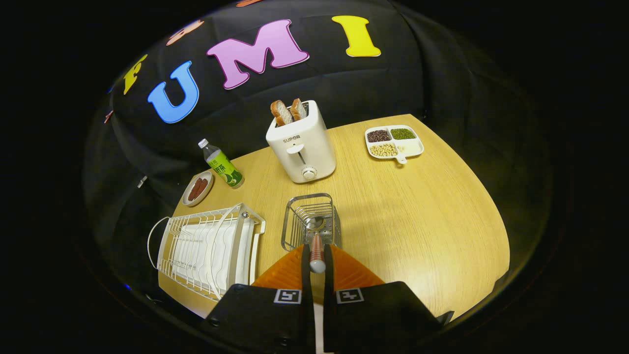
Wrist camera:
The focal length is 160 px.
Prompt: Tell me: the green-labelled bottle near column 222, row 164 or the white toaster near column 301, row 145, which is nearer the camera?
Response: the white toaster

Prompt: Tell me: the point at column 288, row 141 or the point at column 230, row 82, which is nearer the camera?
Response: the point at column 288, row 141

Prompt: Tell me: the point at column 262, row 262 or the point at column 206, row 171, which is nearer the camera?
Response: the point at column 262, row 262

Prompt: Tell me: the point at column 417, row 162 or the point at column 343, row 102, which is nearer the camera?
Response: the point at column 417, row 162

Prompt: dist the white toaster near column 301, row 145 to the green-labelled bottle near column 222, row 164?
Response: 289 mm

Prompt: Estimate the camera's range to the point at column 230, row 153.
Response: 712 mm

